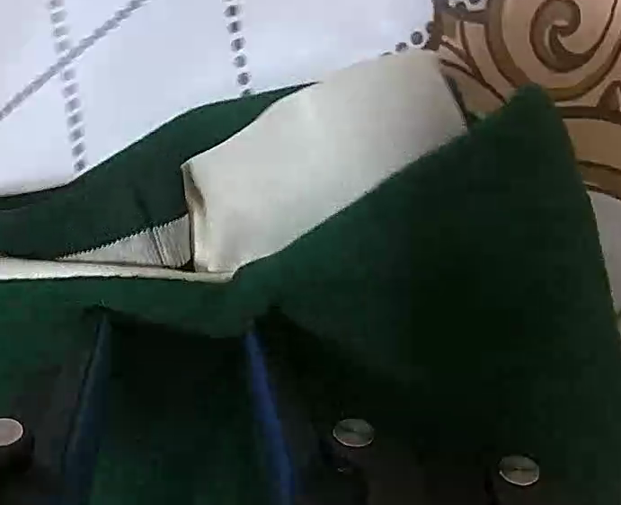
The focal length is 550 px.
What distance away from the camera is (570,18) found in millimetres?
116

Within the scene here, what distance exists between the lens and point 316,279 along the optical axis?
0.113 metres

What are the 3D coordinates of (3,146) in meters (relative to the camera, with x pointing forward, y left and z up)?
(0.171, 0.110, 0.037)

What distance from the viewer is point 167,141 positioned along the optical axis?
13.1cm

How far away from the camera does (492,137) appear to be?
0.343 feet

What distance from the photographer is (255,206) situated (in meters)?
0.124

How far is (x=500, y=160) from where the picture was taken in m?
0.104

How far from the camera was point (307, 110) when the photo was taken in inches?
4.86

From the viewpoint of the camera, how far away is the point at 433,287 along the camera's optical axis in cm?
10.7

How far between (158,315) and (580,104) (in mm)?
111

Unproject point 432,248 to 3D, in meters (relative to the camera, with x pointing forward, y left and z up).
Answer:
(0.107, -0.024, 0.000)

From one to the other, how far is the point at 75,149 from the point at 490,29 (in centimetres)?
13.0

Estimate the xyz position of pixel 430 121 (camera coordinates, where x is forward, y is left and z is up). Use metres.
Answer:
(0.121, -0.028, 0.029)

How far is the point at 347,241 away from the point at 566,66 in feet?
0.231

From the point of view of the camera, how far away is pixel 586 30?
0.378ft
